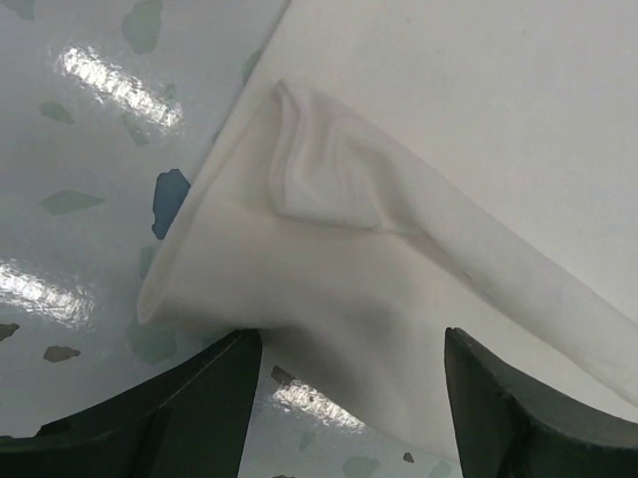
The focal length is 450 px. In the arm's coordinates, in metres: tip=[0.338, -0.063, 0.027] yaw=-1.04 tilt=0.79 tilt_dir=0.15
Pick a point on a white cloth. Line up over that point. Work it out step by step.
White cloth: at (356, 301)
Spot straight below the gripper: (337, 327)
Offset right in the picture ≈ 0.008 m
Offset up in the picture ≈ 0.009 m
Picture right, in the arm's axes = (cos(yaw), sin(yaw)) = (cos(-1.04), sin(-1.04)) = (0.506, -0.862)
Picture up, in the arm's axes = (-sin(yaw), cos(yaw)) = (0.862, 0.506)
Move = offset right × picture right + offset up × picture up = 0.008 × (0.506, -0.862) + 0.009 × (0.862, 0.506) = (0.012, -0.002) m
Target = tip + move = (0.338, -0.063) + (0.012, -0.002) = (0.350, -0.065) m
Distance to move = √(0.012² + (-0.002)²) = 0.012 m
Lined up before moving (within 0.02 m)? 0.012 < 0.02, so yes
